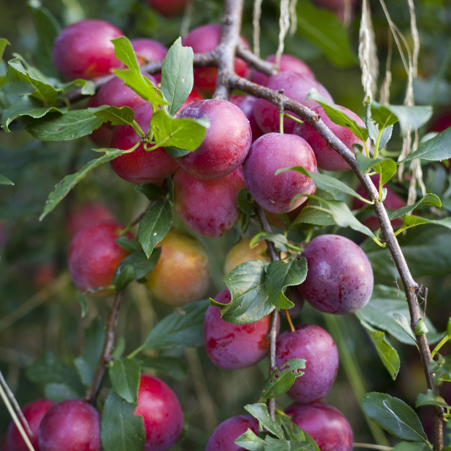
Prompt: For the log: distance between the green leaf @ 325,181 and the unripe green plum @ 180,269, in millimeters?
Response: Around 110 mm, point to point.

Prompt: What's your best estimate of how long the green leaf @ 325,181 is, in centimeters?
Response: It comes to about 3.9 cm.

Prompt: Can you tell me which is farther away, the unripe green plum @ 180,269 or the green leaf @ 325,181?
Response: The unripe green plum is further away.

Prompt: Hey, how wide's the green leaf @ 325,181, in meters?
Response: Best guess: 0.022 m.

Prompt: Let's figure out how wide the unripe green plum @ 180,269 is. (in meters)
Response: It's about 0.029 m across.

